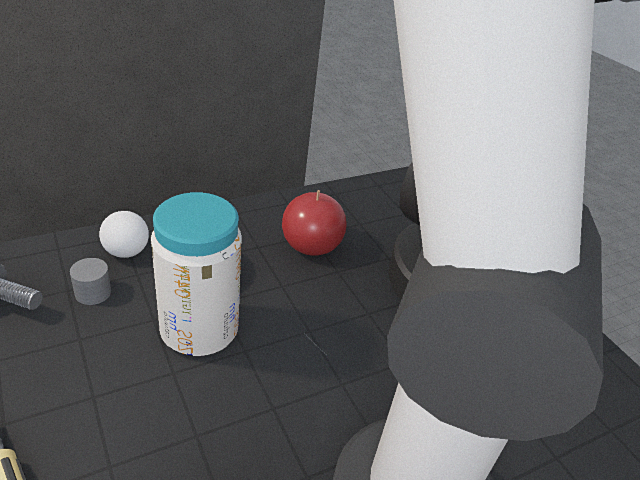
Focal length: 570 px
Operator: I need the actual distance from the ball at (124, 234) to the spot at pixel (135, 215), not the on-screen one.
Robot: around 24mm
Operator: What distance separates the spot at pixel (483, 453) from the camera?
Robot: around 276mm
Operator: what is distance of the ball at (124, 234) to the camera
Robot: around 507mm
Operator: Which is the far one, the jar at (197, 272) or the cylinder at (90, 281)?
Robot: the cylinder
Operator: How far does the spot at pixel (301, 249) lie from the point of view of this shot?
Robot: around 544mm
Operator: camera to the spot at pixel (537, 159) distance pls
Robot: around 183mm
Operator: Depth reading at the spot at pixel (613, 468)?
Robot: around 420mm
